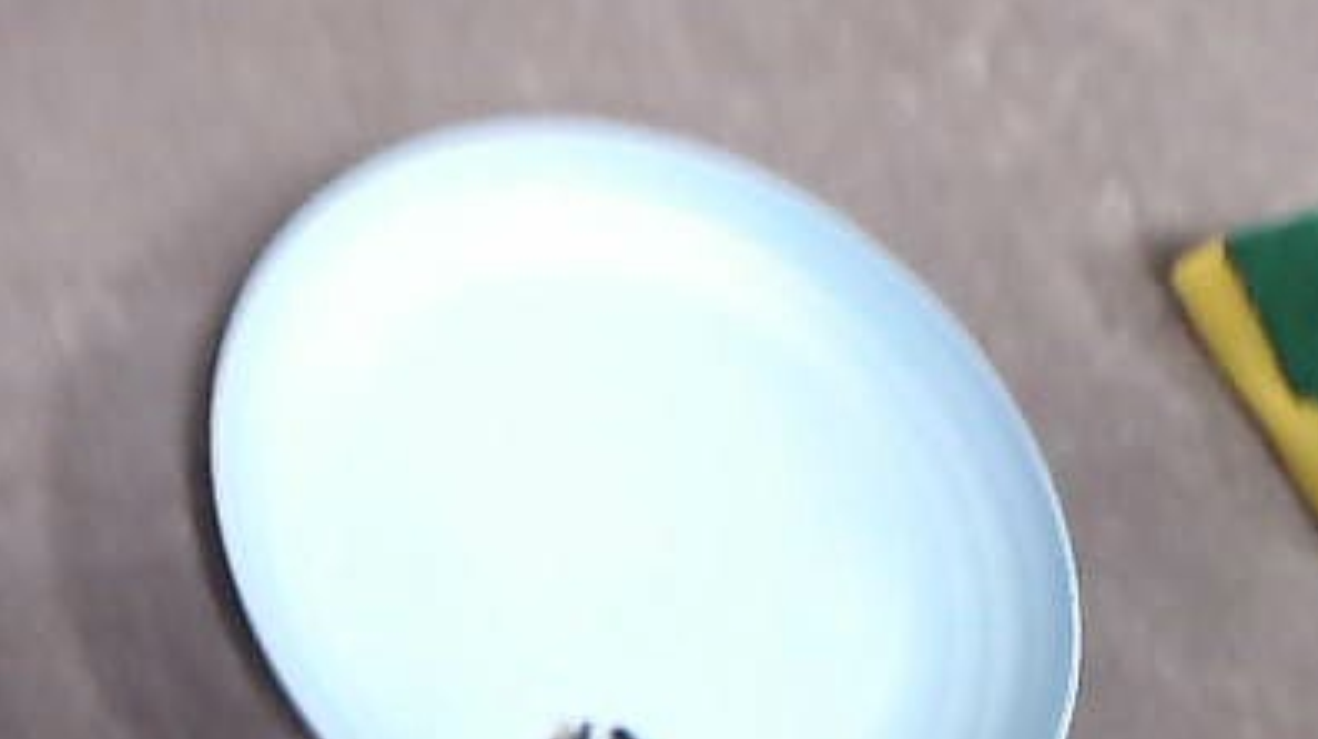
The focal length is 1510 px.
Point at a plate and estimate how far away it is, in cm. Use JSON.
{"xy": [594, 437], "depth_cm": 34.9}
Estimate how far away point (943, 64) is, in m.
0.48
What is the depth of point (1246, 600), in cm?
40.9
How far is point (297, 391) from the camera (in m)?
0.32
